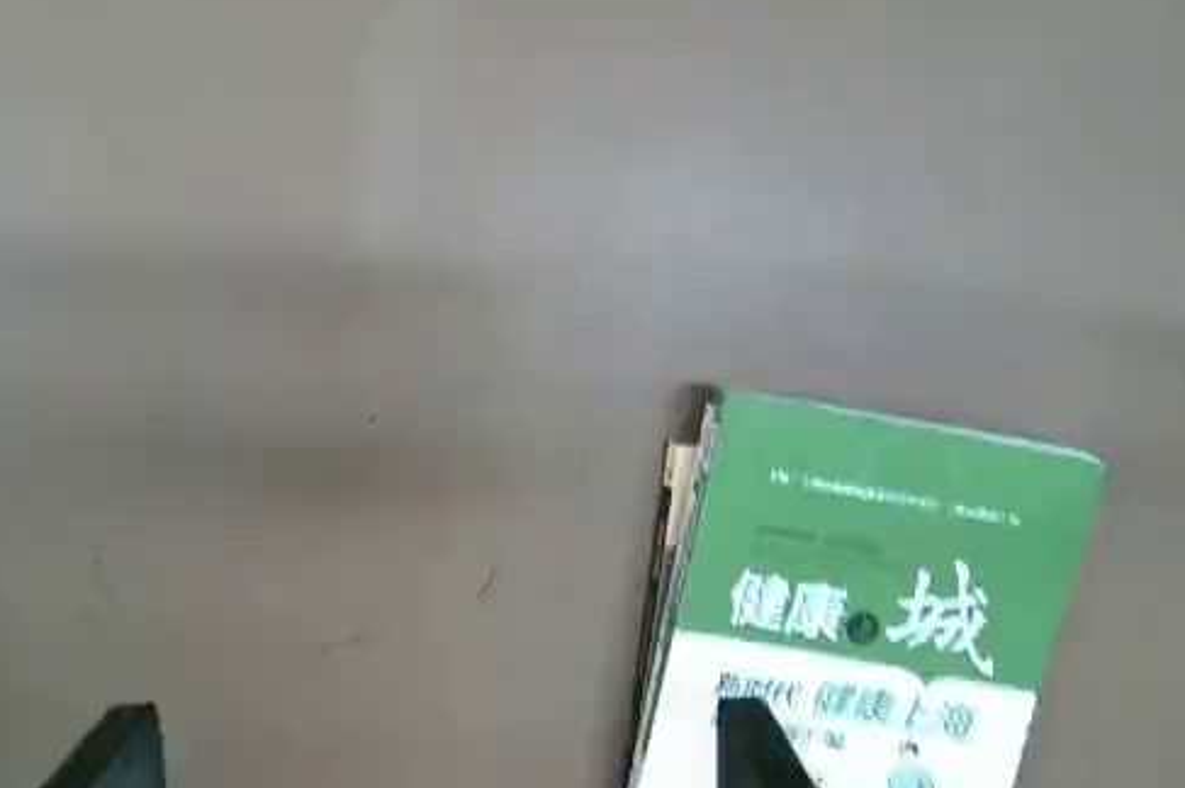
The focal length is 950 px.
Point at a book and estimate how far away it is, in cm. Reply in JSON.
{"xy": [862, 570], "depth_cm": 42.2}
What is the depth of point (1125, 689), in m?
0.472
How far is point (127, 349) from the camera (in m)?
0.454
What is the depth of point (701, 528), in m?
0.421
